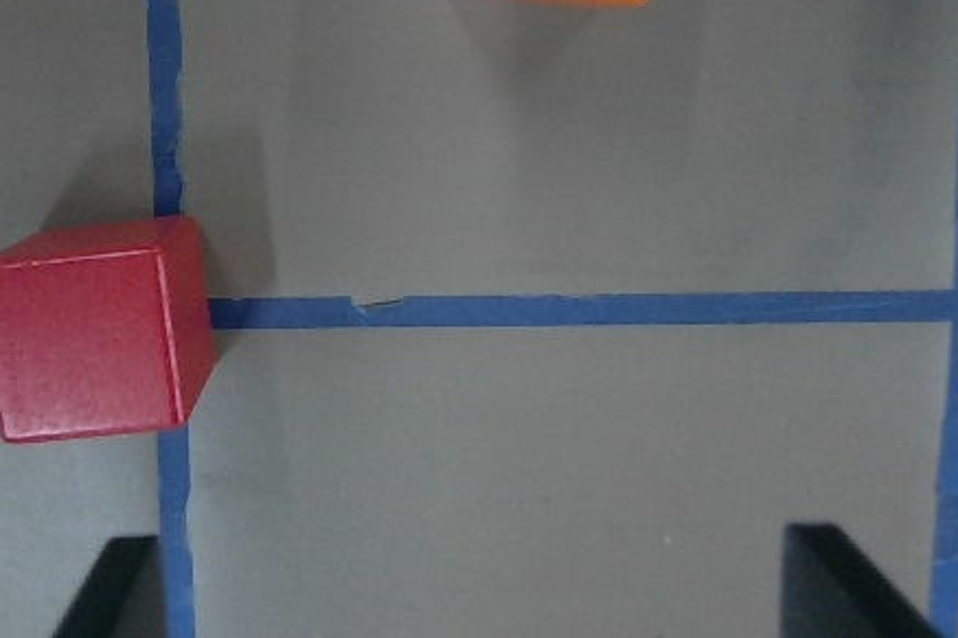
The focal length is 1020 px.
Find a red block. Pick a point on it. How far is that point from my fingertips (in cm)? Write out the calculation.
Where the fingertips would meet: at (465, 551), depth: about 16.0 cm
Red block: at (95, 314), depth: about 26.2 cm
Forward = object depth - fingertip depth = 26.2 - 16.0 = 10.2 cm
Right of the fingertips: about -8.7 cm
Down from the fingertips: about -2.4 cm
Straight-line distance = sqrt(forward^2 + right^2 + down^2) = sqrt(10.2^2 + (-8.7)^2 + (-2.4)^2) = 13.6 cm
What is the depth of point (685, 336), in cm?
31.5
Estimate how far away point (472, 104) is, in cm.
30.5
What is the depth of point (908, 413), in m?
0.319
